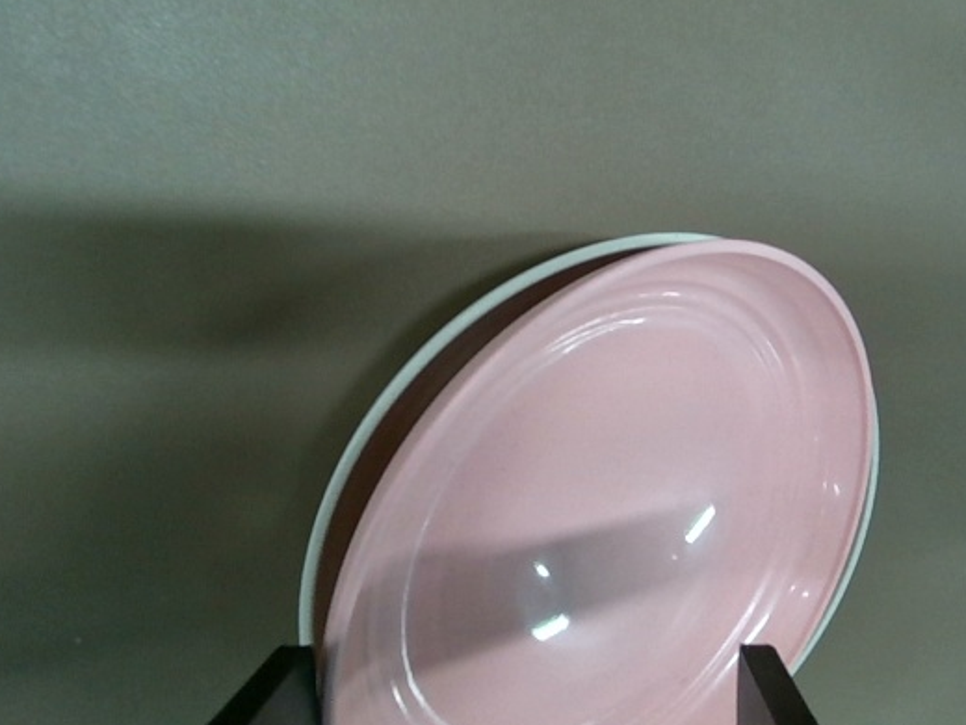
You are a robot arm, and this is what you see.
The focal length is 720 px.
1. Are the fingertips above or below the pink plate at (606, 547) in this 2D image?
Below
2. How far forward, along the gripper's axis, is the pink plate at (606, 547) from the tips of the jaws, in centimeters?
Approx. 5.3 centimeters
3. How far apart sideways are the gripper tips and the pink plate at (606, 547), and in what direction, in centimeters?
Right 2.0 centimeters
